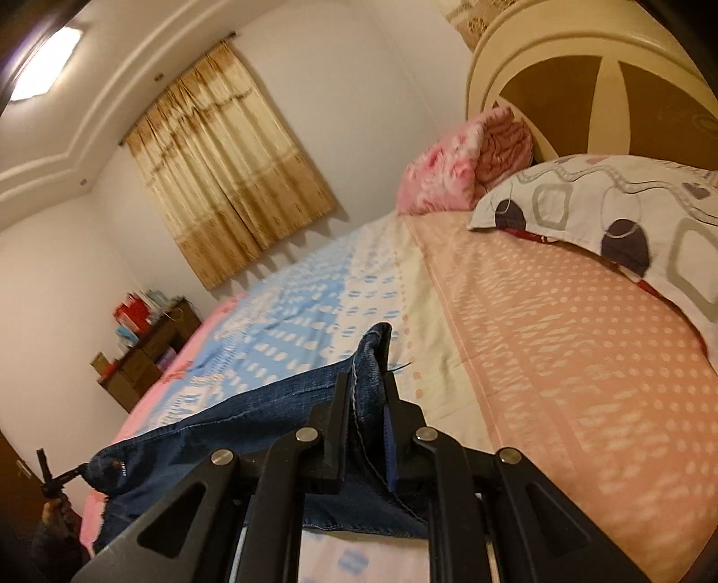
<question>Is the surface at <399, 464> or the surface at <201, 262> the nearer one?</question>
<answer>The surface at <399, 464></answer>
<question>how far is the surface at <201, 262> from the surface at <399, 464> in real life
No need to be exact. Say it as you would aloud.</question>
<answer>One hundred seven inches</answer>
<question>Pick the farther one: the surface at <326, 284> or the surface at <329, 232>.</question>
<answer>The surface at <329, 232></answer>
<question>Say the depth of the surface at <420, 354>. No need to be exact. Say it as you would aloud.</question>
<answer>Fifteen inches</answer>
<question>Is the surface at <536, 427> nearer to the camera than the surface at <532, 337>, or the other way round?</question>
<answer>The surface at <536, 427></answer>
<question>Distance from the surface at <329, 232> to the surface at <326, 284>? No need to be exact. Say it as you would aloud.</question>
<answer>Fifty-nine inches</answer>
